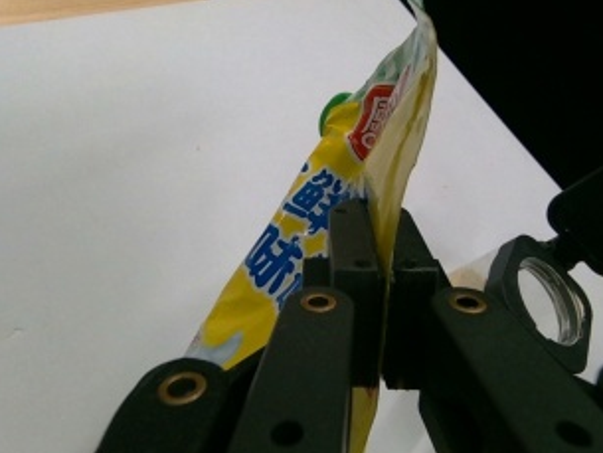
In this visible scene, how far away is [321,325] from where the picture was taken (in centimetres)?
6.8

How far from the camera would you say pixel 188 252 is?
25.1 cm

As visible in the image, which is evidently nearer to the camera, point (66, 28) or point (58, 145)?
point (58, 145)

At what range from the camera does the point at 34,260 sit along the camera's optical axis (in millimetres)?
212

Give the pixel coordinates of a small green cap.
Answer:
(331, 103)

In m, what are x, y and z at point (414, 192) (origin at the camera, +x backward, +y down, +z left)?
(-0.374, -0.030, -0.099)

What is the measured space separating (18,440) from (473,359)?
19.6cm

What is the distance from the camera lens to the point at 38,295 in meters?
0.205

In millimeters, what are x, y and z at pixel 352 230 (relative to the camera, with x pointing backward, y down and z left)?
(-97, 1, -12)

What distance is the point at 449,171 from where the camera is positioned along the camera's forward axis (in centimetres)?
41.3

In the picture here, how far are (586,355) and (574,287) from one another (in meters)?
0.046

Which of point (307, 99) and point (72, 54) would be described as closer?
point (72, 54)

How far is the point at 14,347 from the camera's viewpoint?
0.192 meters

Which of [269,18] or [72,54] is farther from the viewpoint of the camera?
[269,18]

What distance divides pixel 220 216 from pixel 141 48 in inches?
5.37

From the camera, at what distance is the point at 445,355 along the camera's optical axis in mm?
68

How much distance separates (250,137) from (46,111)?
0.125 metres

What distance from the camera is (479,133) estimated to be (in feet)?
1.544
